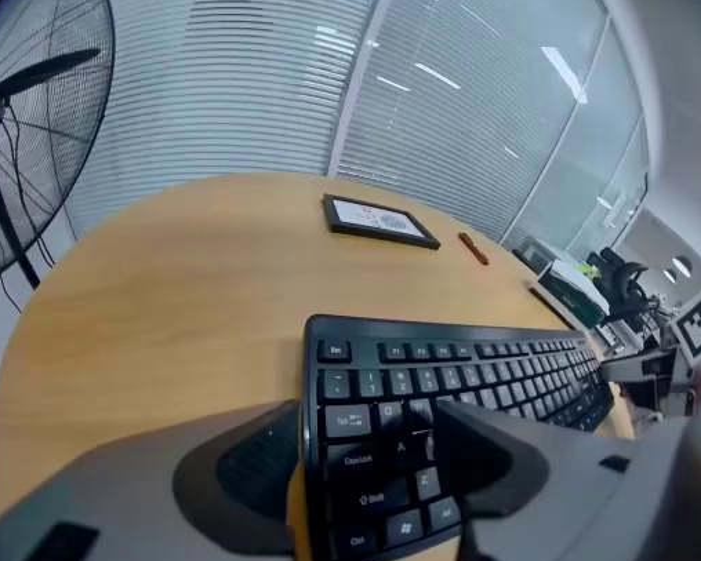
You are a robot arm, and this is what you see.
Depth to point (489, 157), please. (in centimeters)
75.7 cm from the camera.
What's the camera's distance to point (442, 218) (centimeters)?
Maybe 59.6 cm.
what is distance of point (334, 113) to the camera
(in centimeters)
Depth: 57.9 cm.
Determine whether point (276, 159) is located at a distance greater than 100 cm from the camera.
No
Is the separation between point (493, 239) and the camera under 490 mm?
No
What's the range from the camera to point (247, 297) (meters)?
0.180 m from the camera.
